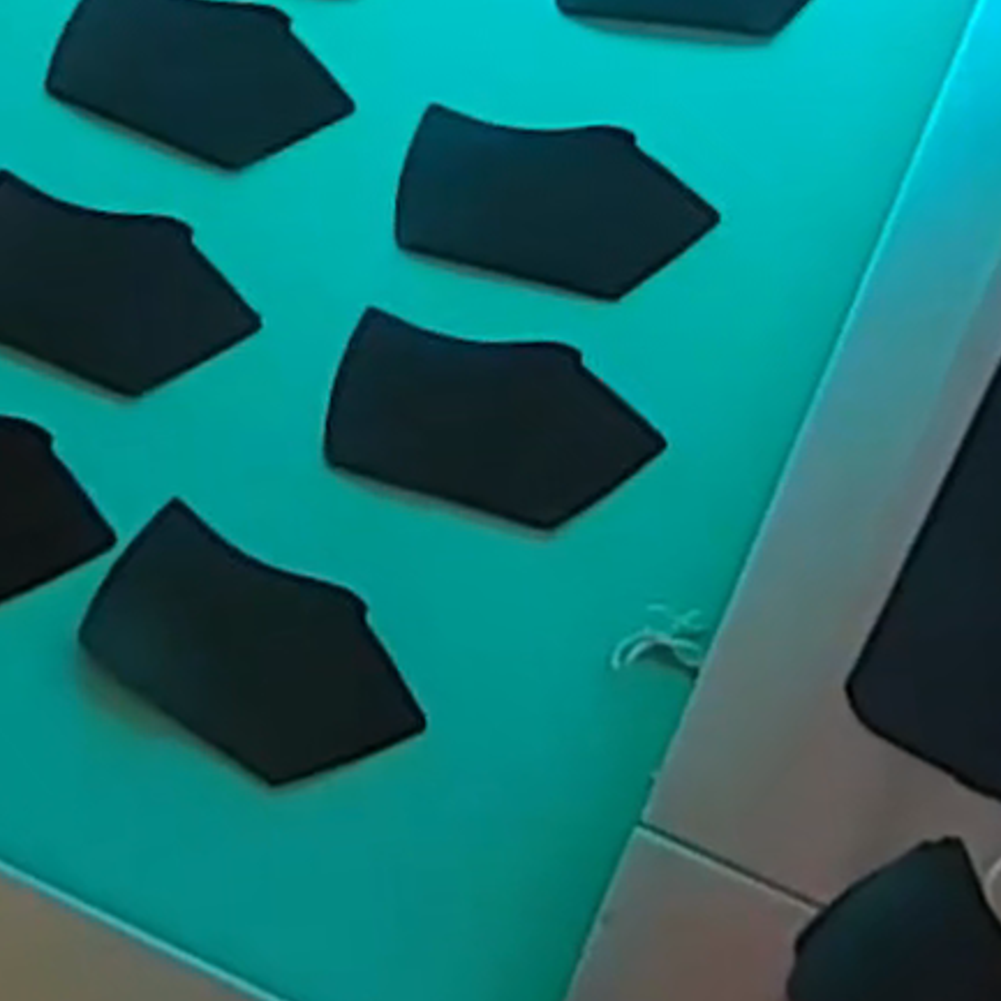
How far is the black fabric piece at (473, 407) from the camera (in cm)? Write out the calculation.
Opposite edges: (340, 357), (660, 455)
Physical size ≈ 13.6 cm
Size in the image = sqrt((660 - 340)^2 + (455 - 357)^2) = 335 px
Focal length ≈ 1760 px
Distance = focal length * physical size / size in the image = 1760 * 13.6 / 335 = 71.5 cm
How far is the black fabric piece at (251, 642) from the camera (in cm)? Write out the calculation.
Opposite edges: (125, 546), (410, 740)
Physical size ≈ 13.2 cm
Size in the image = sqrt((410 - 125)^2 + (740 - 546)^2) = 345 px
Distance = focal length * physical size / size in the image = 1760 * 13.2 / 345 = 67.3 cm
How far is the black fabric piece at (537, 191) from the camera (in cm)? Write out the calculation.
Opposite edges: (407, 151), (713, 228)
Physical size ≈ 13.6 cm
Size in the image = sqrt((713 - 407)^2 + (228 - 151)^2) = 316 px
Distance = focal length * physical size / size in the image = 1760 * 13.6 / 316 = 75.7 cm
